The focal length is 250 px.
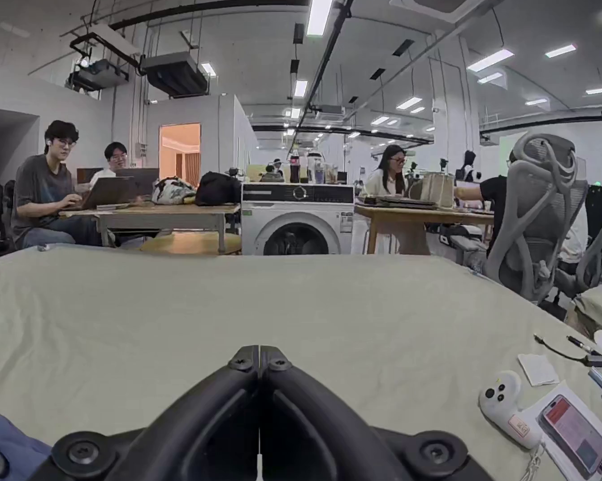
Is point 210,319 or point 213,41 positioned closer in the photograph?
point 210,319

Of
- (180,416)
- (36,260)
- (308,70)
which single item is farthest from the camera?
(308,70)

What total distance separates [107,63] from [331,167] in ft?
17.667

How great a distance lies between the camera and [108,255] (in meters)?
0.822

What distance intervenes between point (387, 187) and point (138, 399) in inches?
88.90

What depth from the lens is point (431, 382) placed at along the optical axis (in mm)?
323

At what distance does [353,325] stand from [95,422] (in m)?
0.469

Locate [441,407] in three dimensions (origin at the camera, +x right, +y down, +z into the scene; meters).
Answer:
(0.202, 0.224, 0.271)

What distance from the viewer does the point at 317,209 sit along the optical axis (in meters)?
1.287

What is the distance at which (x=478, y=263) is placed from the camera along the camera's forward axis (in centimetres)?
96.1

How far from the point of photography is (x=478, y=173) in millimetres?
3256

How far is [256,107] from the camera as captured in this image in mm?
7449

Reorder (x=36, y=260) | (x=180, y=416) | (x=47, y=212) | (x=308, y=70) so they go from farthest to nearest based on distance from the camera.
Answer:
(x=308, y=70), (x=47, y=212), (x=36, y=260), (x=180, y=416)

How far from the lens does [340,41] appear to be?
5.717m

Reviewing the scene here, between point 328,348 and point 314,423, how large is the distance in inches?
14.83

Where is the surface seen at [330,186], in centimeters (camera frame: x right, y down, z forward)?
(15.5, -27.3, 128.1)

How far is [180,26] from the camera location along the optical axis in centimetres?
424.4

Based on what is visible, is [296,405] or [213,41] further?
[213,41]

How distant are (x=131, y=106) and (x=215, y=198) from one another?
5583 mm

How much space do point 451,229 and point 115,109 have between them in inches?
285.89

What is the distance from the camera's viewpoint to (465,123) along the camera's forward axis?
5.138m

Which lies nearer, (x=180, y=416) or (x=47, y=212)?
(x=180, y=416)

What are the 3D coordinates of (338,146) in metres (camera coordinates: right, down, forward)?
(1.276, -3.007, 7.843)
